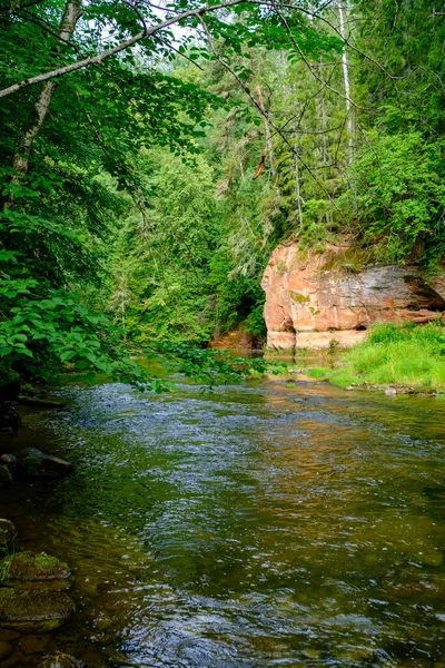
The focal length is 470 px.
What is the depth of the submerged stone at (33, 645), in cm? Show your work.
Edge pixels: (18, 644), (48, 644)
Physical span ≈ 19.5 cm
Span in the image = 48 - 18 = 30 px
Depth = focal length × physical span / span in the image = 470 × 19.5 / 30 = 305.5 cm
